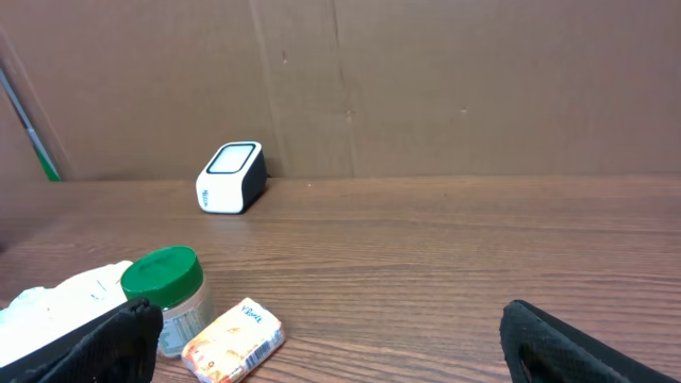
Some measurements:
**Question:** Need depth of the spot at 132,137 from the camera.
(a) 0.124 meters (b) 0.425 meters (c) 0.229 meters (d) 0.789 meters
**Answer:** d

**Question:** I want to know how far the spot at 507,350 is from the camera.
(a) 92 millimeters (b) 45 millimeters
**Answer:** a

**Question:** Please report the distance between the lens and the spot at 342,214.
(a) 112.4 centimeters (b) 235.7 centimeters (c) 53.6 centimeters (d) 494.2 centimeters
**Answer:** c

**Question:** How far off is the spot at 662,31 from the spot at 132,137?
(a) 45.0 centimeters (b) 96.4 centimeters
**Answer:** b

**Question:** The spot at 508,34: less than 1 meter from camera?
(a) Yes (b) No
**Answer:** a

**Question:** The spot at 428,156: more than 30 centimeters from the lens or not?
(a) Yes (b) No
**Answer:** a

